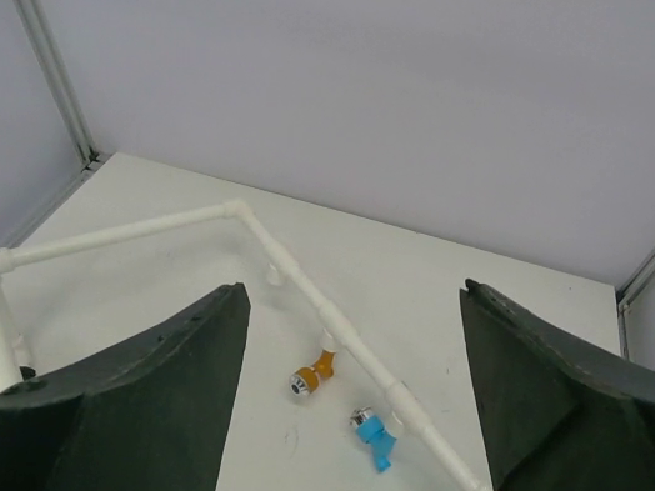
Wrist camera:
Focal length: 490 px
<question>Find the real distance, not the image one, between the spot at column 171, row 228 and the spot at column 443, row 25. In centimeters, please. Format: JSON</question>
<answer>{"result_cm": 50.6}</answer>
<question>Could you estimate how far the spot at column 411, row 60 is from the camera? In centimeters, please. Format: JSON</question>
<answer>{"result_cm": 73.5}</answer>
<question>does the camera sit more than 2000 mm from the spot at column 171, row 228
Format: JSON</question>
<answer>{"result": false}</answer>
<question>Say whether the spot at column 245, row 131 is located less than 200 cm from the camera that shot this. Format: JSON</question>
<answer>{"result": true}</answer>
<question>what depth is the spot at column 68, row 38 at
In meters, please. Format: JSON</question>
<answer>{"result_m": 0.933}</answer>
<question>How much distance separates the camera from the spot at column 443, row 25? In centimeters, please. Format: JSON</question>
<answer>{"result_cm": 68.2}</answer>
